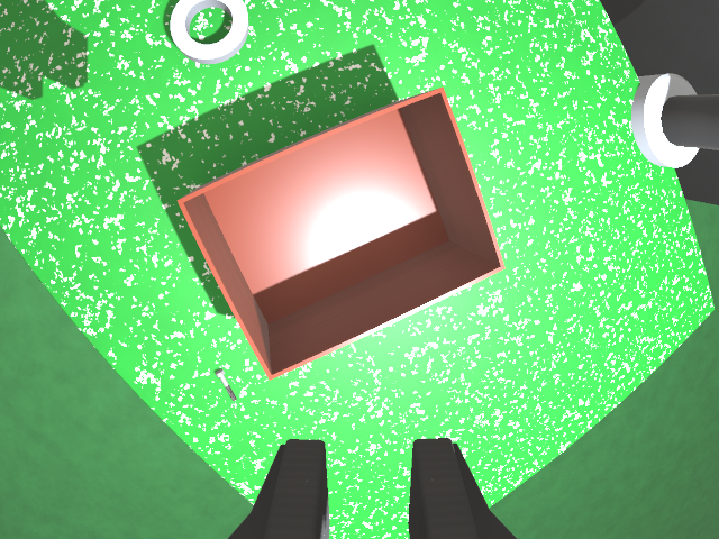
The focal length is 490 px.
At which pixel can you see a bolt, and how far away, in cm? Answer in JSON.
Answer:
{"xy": [226, 384], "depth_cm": 36.2}

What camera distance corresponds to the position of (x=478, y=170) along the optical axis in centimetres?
36.6

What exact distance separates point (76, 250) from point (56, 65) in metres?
0.138

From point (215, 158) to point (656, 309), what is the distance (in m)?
0.443

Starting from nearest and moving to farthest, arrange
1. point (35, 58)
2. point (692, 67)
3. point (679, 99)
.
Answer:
point (35, 58) → point (679, 99) → point (692, 67)

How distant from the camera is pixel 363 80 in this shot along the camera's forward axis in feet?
1.089

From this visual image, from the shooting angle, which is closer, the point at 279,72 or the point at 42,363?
the point at 279,72

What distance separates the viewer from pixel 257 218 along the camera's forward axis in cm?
33.8

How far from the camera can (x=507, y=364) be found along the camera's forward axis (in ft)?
1.362

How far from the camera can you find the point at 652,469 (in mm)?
1473

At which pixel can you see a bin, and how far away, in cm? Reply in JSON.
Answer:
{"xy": [346, 230], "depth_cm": 35.4}

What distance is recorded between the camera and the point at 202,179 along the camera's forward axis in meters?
0.327

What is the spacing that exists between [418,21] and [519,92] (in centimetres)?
9.8

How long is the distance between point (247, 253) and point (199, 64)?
139 millimetres

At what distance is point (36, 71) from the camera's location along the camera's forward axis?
0.918 feet

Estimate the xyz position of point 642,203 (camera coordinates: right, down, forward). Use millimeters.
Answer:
(268, -62, 406)

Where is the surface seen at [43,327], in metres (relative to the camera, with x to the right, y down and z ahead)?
(-0.717, 0.131, 0.939)

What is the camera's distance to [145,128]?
0.309m

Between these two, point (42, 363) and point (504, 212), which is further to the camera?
point (42, 363)
